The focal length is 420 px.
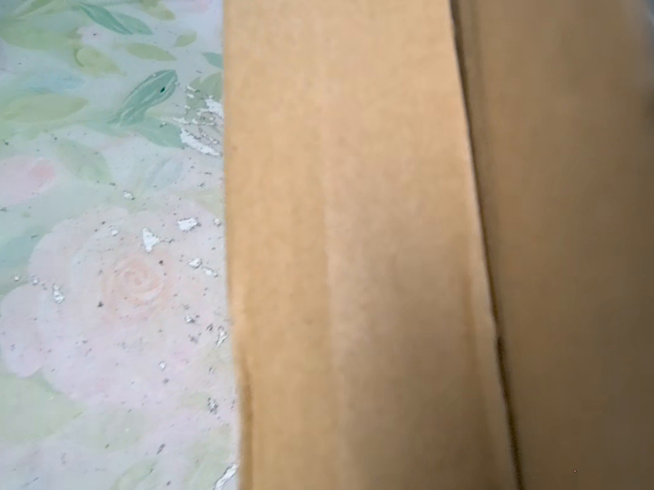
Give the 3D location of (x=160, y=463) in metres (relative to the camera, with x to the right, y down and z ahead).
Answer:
(-0.084, 0.107, 0.235)

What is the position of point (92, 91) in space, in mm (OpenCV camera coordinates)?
(-168, -106, 341)

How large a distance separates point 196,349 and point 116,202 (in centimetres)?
11.0

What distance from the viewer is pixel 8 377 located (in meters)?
0.246

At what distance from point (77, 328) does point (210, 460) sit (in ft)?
0.337

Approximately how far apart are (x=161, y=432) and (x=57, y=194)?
6.26 inches

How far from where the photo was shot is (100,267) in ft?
0.917

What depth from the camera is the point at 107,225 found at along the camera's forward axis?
0.293 metres

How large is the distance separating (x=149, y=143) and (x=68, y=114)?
55 mm

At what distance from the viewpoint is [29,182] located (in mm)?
299

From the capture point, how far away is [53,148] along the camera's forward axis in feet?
1.030

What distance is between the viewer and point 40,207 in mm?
292

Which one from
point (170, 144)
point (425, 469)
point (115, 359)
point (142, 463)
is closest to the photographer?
point (425, 469)

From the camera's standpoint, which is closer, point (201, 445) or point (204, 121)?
point (201, 445)

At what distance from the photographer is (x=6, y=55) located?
0.344 m

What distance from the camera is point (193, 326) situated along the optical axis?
0.888ft

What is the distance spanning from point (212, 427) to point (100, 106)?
9.16 inches

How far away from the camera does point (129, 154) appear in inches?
12.65

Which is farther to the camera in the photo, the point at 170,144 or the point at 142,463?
the point at 170,144

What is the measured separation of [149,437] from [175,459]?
0.018m

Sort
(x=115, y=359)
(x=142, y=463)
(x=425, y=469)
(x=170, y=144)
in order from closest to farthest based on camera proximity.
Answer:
(x=425, y=469), (x=142, y=463), (x=115, y=359), (x=170, y=144)

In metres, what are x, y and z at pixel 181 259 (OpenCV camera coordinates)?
(-0.090, 0.009, 0.290)
